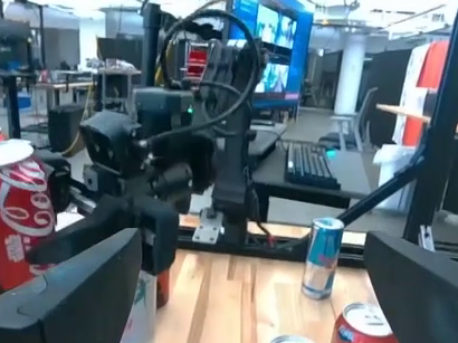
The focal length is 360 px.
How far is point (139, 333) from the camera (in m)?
0.414
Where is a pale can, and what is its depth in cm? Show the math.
Position in the image: (327, 227)
Opposite edges: (314, 297), (329, 217)
Size in pixels = sqrt((329 - 314)^2 + (297 - 217)^2) = 81 px
Physical size ≈ 14.0 cm
Depth = focal length * physical size / size in pixels = 360 * 14.0 / 81 = 62.2 cm
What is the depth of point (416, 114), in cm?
281.2
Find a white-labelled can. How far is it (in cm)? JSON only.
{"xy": [134, 342], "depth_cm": 41.6}
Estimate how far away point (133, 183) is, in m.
0.341
